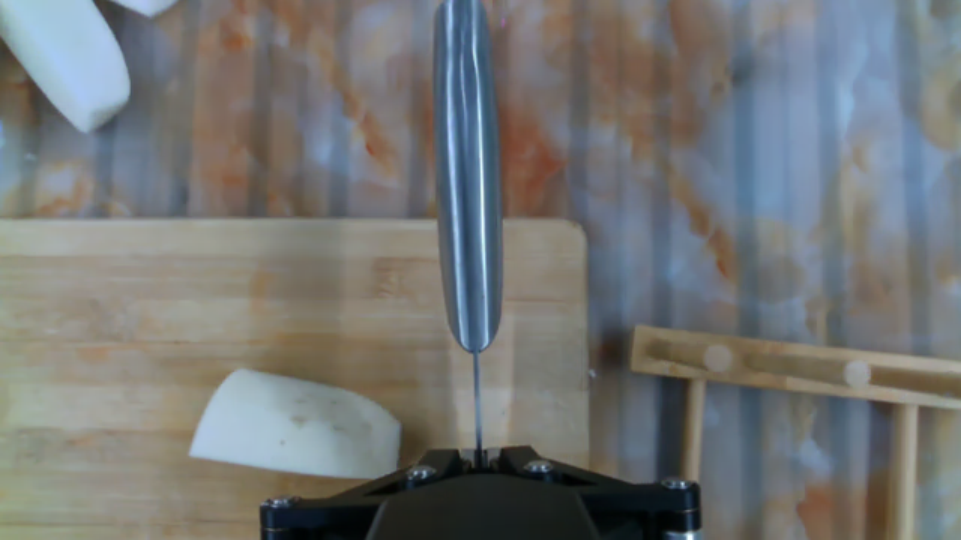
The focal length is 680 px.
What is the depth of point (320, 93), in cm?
34.6
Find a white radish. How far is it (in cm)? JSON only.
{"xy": [286, 425], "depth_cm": 28.1}
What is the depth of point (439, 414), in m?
0.309
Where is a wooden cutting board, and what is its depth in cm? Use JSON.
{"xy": [152, 305], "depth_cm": 32.1}
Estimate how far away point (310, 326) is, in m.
0.316
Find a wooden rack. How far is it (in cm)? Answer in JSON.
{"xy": [909, 381], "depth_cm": 30.4}
